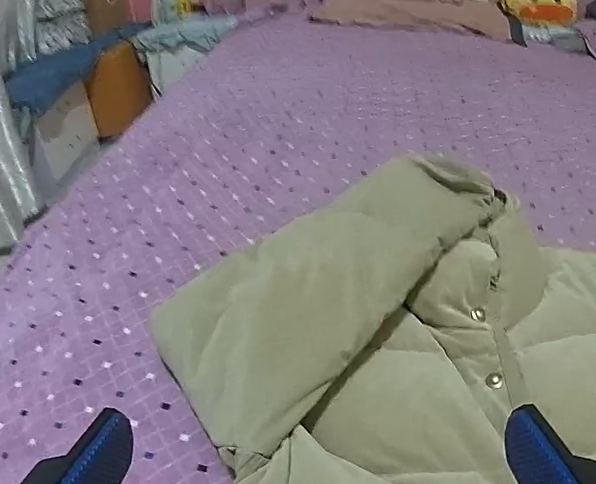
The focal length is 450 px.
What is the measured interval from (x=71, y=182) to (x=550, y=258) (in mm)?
1744

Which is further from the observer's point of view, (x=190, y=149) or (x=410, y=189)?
(x=190, y=149)

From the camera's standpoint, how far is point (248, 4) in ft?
5.713

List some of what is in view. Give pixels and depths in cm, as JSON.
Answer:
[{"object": "purple dotted bed", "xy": [353, 112], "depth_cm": 83.5}, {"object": "khaki puffer jacket", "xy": [464, 442], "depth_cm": 30.5}]

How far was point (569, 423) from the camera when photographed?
0.985 feet

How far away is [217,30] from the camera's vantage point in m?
1.636

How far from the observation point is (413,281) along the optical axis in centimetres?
39.3

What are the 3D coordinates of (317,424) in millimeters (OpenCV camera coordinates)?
(15, 141, 331)

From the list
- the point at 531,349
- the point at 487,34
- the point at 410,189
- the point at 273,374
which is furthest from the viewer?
the point at 487,34

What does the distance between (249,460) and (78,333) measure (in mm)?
269

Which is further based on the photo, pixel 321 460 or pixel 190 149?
pixel 190 149

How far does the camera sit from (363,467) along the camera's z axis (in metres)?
0.302

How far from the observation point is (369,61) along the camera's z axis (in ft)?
3.533

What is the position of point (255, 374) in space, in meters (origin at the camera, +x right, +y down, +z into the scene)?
(-0.031, 0.096, 0.320)

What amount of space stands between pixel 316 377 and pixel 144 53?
181.6 centimetres

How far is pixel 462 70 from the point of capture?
1.028 m

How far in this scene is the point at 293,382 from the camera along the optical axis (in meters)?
0.314

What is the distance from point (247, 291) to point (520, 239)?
0.291 meters
